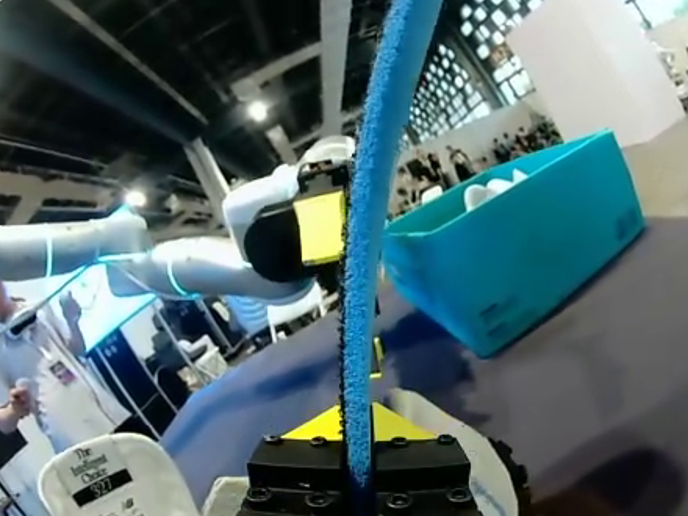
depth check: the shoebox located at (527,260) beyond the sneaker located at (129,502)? Yes
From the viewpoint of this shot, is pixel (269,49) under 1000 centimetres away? Yes
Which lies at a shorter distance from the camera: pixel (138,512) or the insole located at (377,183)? The insole located at (377,183)
